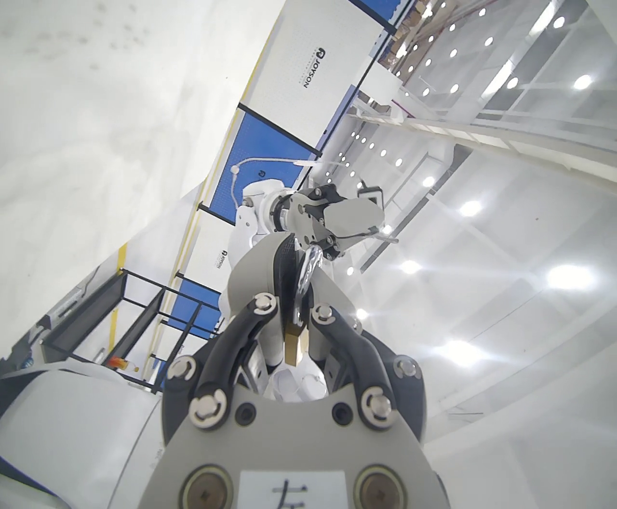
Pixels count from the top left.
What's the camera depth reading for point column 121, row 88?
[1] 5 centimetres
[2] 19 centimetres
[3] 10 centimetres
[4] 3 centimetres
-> 2
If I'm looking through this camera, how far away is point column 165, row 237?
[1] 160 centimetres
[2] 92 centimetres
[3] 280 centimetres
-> 3
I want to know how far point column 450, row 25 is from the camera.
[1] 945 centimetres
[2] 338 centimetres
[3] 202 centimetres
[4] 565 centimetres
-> 1
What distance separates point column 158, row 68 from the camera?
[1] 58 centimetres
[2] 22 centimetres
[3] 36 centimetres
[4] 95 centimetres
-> 2
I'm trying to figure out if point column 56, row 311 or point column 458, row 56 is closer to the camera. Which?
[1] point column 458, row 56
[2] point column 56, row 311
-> 2
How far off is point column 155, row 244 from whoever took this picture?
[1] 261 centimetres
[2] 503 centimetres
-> 1
